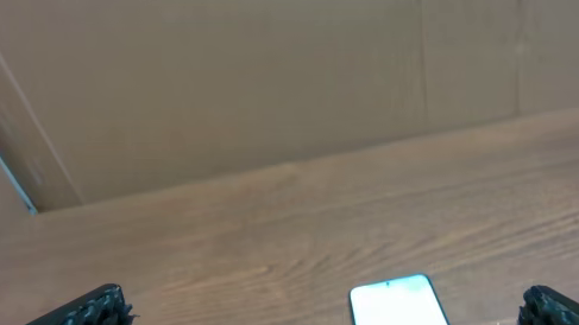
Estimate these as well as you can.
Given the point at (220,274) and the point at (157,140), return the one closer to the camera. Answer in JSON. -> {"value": "point at (220,274)"}
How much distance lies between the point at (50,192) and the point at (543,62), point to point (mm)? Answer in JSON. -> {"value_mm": 885}
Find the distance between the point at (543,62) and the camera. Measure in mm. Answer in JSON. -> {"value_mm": 576}
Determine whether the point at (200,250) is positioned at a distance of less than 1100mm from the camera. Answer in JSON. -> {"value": true}
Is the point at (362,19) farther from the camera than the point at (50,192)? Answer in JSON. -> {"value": false}
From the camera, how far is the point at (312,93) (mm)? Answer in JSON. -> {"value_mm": 622}
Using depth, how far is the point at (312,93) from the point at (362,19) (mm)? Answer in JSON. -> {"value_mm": 134}
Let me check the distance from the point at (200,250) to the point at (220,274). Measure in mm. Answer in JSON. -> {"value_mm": 64}
